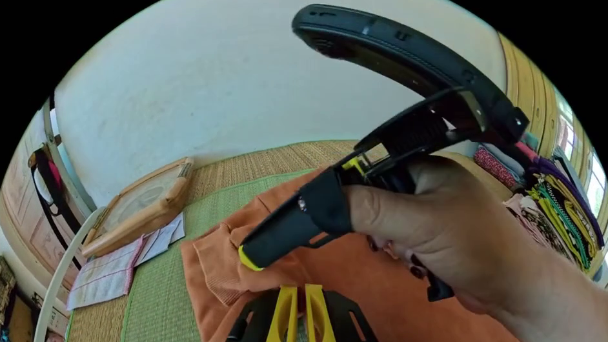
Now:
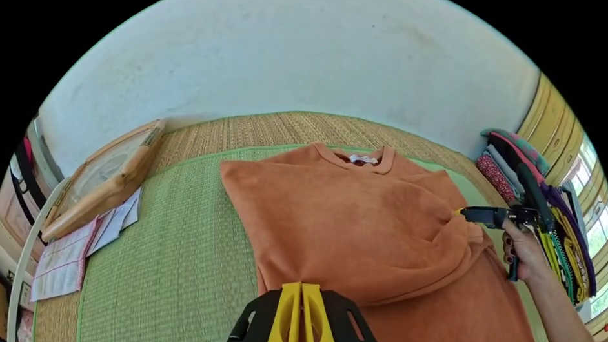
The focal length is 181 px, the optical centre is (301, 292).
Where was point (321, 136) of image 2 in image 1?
[330, 160]
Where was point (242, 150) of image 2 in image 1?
[267, 177]
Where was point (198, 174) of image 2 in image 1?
[233, 199]
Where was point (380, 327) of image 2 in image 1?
[406, 296]
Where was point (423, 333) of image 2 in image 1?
[445, 300]
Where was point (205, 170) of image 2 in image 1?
[239, 195]
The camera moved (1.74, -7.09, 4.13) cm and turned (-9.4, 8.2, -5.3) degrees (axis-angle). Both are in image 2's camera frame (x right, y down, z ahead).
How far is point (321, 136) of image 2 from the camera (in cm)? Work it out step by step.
Same point in image 1: (330, 160)
Lens distortion: too large to triangulate
Estimated depth: about 42.6 cm
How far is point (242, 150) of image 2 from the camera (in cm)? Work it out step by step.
Same point in image 1: (267, 177)
Lens distortion: too large to triangulate
Estimated depth: about 35.6 cm
